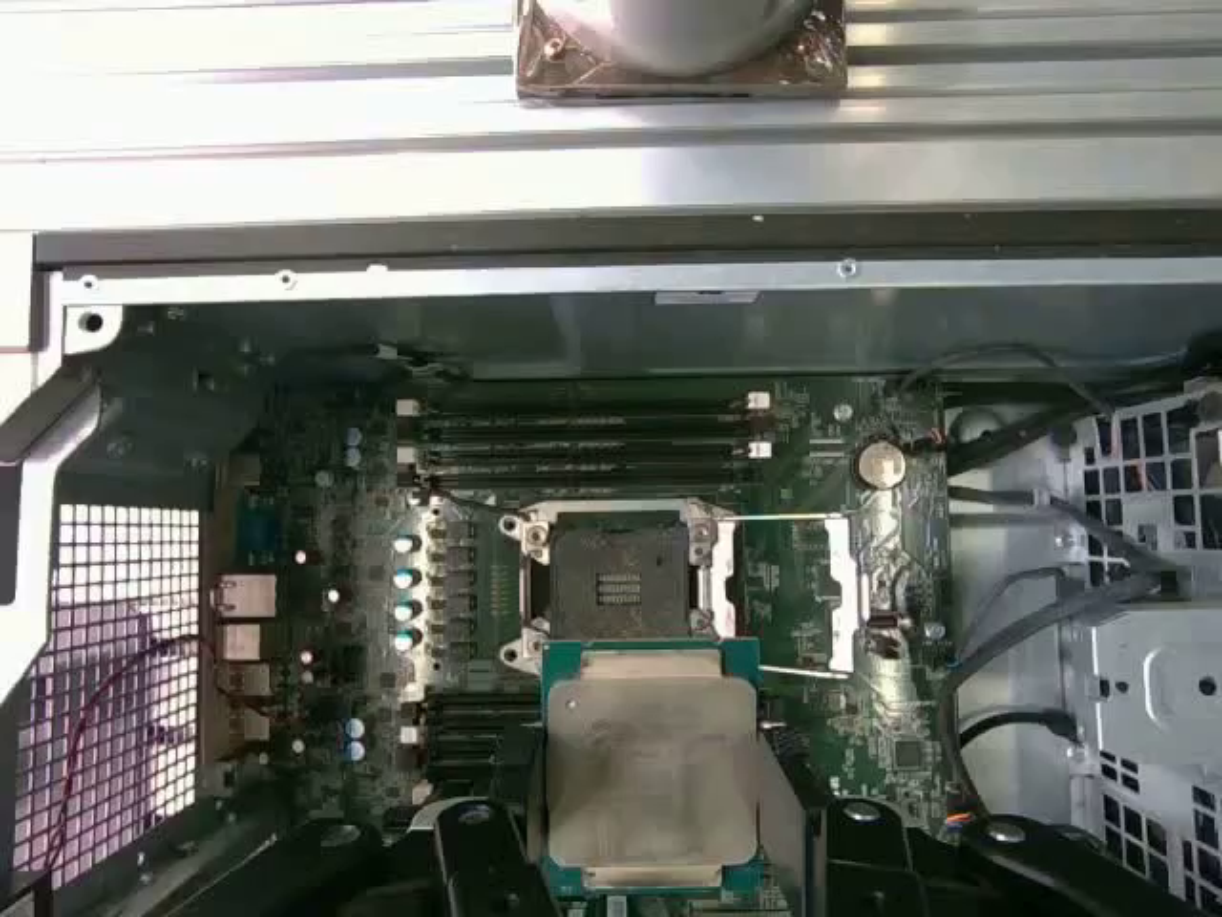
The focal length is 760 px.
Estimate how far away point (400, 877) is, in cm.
10.1
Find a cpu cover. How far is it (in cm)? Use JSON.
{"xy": [841, 595], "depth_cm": 32.4}
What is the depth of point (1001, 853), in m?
0.103
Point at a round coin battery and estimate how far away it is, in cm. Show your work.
Location: (879, 461)
Edge pixels: (854, 465), (905, 465)
Apparent size = 905 - 854 = 51 px
True size: about 2.2 cm
Distance = focal length * true size / apparent size = 760 * 2.2 / 51 = 32.8 cm
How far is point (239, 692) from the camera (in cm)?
31.0
